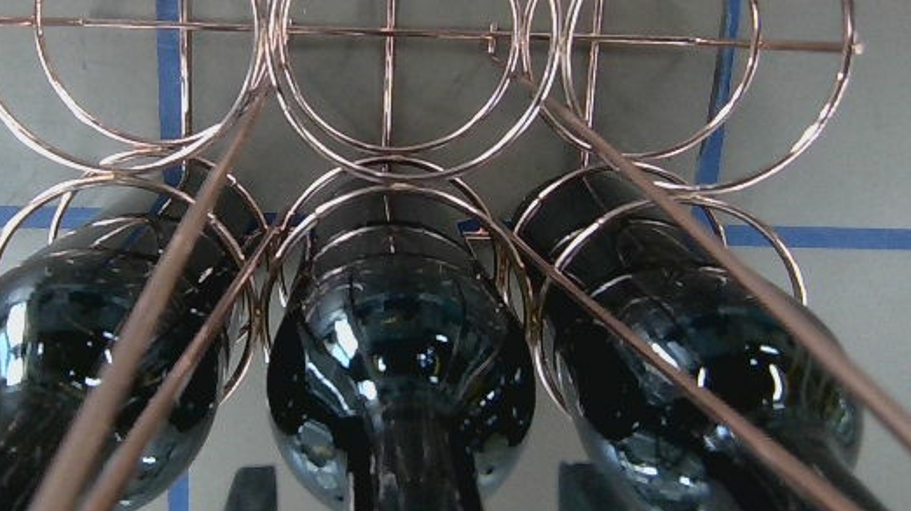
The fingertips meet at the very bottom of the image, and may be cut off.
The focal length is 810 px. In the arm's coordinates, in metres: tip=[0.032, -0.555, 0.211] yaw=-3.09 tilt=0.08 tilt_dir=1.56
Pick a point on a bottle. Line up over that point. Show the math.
Bottle: at (400, 375)
Going straight down, the gripper lands at: (386, 257)
Error right in the picture ≈ -0.002 m
Error up in the picture ≈ 0.017 m, after correcting for the viewing angle (in raw pixels, the point is below the landing spot)
Picture right, in the arm's axes = (cos(yaw), sin(yaw)) = (cos(-3.09), sin(-3.09)) = (-0.999, -0.052)
Picture up, in the arm's axes = (-sin(yaw), cos(yaw)) = (0.052, -0.999)
Move = error right × picture right + error up × picture up = -0.002 × (-0.999, -0.052) + 0.017 × (0.052, -0.999) = (0.003, -0.017) m
Target = tip + move = (0.032, -0.555) + (0.003, -0.017) = (0.035, -0.572) m
Length of the move = √(0.003² + (-0.017)²) = 0.017 m
Lined up before moving (within 0.02 m)? 0.017 < 0.02, so yes
